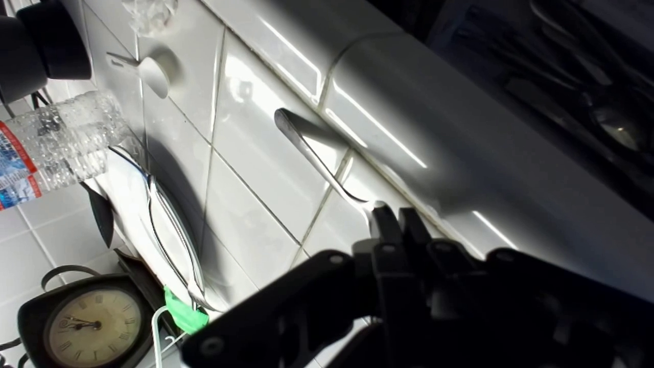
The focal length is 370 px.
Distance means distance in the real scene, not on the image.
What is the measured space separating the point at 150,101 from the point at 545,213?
341 mm

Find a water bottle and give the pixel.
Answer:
(72, 145)

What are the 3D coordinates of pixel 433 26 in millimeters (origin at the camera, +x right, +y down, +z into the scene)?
(79, -123, 288)

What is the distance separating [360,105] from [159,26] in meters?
0.18

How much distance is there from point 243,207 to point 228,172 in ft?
0.10

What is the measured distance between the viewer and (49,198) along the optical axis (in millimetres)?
729

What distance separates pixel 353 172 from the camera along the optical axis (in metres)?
0.20

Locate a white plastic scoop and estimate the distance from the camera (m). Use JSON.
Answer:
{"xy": [154, 76], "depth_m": 0.309}

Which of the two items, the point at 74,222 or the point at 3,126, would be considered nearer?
the point at 3,126

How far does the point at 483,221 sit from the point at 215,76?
197 mm

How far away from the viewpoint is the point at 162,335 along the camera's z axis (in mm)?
598

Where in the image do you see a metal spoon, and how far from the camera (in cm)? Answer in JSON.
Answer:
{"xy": [314, 159], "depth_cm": 21.4}

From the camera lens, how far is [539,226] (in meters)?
0.15

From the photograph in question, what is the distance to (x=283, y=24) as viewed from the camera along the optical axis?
0.632ft

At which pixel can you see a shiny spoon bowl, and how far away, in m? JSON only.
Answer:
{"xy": [617, 122], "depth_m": 0.239}

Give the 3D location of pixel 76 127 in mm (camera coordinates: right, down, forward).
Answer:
(-273, -64, 405)

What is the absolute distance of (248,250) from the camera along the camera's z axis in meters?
0.34

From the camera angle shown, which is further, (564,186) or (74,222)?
(74,222)

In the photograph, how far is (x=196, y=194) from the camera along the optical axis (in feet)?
1.21

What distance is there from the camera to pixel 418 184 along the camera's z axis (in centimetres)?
17.3

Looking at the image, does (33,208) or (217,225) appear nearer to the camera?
(217,225)
